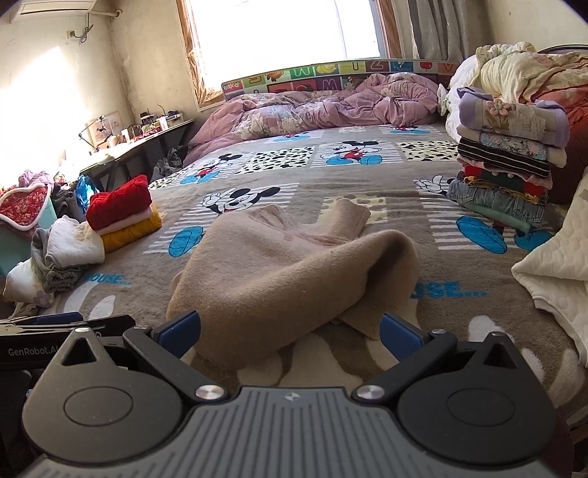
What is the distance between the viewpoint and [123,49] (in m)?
1.605

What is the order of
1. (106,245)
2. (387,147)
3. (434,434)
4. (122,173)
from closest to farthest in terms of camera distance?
(434,434) < (106,245) < (387,147) < (122,173)

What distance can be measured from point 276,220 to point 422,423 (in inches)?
17.98

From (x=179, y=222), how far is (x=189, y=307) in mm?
472

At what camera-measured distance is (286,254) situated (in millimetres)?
355

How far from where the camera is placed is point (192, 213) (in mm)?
704

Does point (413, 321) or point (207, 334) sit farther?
point (413, 321)

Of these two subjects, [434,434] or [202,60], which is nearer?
[434,434]

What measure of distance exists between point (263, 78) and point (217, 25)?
607 mm

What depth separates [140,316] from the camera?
1.252 feet

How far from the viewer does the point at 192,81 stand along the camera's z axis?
1769mm

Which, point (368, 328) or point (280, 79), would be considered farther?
point (280, 79)

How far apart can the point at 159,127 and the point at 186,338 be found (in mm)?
2100

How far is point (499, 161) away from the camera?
1.265ft

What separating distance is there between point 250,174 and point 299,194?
1.041ft

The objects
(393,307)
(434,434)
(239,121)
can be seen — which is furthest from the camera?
(239,121)

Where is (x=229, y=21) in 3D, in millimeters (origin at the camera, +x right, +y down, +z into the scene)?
(-453, -1656, 1463)

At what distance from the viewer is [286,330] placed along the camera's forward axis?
0.888 feet

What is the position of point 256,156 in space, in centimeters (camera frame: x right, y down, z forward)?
(-15.1, -40.5, 116.0)

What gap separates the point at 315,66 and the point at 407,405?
6.465 ft

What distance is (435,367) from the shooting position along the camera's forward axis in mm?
65

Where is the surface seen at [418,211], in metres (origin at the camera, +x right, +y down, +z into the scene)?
(0.263, -0.076, 0.520)

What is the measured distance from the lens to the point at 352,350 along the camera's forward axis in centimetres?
29.2
